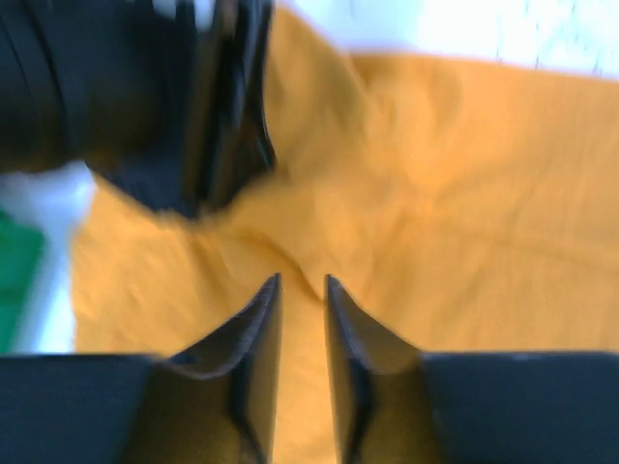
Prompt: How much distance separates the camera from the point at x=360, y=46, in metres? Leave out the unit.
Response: 0.25

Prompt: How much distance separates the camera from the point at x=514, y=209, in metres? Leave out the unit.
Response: 0.21

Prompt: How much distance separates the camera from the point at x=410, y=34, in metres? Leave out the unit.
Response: 0.24

